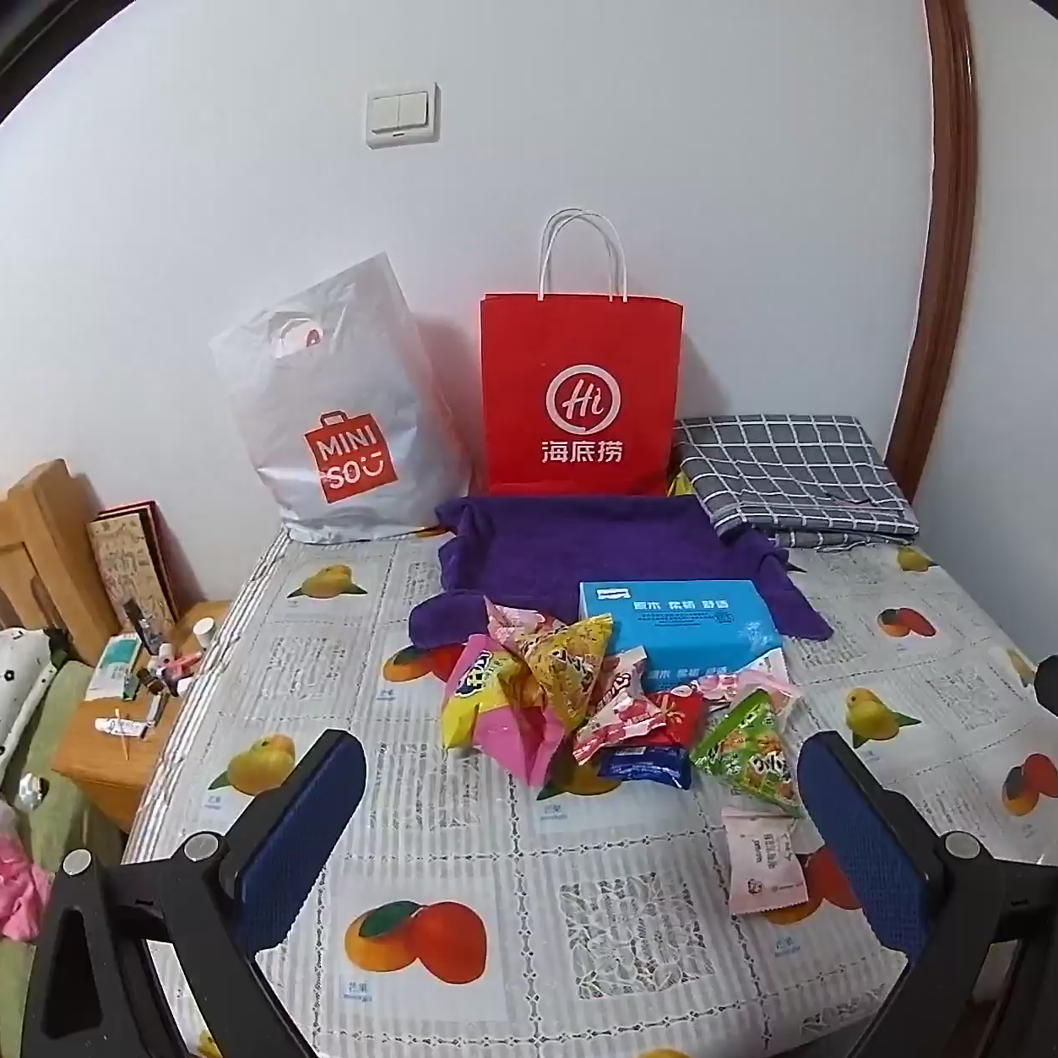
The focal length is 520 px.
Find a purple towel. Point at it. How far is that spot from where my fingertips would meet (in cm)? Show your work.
Where the fingertips would meet: at (581, 721), depth ≈ 13.1 cm
Purple towel: at (518, 550), depth ≈ 58.0 cm
Ahead = object depth − fingertip depth = 58.0 − 13.1 = 44.9 cm
Right of the fingertips ≈ -7.1 cm
Down from the fingertips ≈ -7.5 cm
Distance = √(ahead² + right² + down²) = √(44.9² + (-7.1)² + (-7.5)²) = 46.1 cm
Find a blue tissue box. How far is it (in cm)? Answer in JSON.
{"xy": [692, 626], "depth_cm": 39.4}
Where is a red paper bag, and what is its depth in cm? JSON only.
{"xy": [580, 371], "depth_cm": 54.8}
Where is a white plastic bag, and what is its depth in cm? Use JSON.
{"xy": [336, 402], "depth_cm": 48.0}
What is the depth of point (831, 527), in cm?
59.9
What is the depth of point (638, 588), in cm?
43.3
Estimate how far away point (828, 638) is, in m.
0.477
